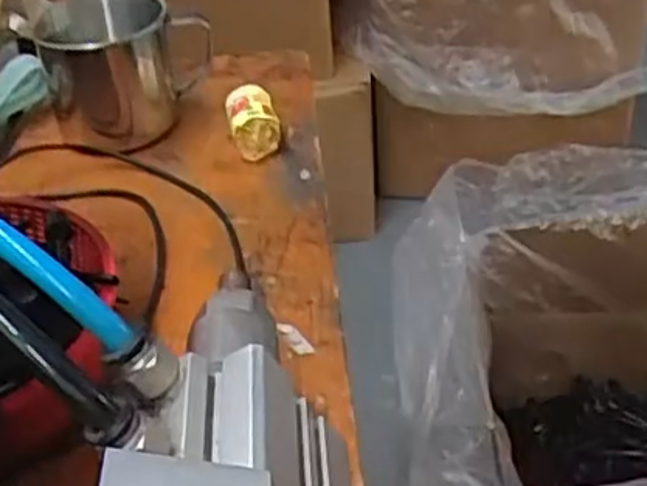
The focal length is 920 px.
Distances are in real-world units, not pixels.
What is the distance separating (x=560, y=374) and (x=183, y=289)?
0.730 metres

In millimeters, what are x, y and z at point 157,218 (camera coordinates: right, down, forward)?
(-82, -12, 456)

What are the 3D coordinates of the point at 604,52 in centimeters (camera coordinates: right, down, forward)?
(43.7, -29.7, 146.4)

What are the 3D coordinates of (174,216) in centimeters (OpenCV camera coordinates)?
(-7.4, -1.3, 45.7)

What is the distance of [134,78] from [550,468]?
2.101ft

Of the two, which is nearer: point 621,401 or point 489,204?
point 489,204

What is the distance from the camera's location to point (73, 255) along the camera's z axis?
372 mm

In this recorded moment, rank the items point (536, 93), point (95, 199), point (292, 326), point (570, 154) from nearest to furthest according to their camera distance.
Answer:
point (292, 326)
point (95, 199)
point (570, 154)
point (536, 93)

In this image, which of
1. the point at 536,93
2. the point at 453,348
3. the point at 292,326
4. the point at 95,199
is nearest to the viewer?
the point at 292,326

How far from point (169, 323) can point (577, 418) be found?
2.305 feet

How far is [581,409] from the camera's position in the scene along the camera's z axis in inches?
39.89

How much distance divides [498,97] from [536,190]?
53.0 cm

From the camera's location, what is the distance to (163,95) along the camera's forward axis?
516 mm

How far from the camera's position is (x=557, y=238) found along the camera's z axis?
89.5 cm

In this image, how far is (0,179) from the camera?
19.25 inches

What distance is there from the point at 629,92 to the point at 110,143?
1.190m

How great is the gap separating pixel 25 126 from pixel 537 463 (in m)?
0.639

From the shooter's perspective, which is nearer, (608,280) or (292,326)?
(292,326)

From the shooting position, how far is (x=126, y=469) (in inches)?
7.73

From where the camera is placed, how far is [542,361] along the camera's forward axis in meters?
1.036

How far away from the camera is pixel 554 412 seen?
3.274ft

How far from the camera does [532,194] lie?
941 mm

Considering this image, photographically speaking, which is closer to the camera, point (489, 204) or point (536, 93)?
point (489, 204)
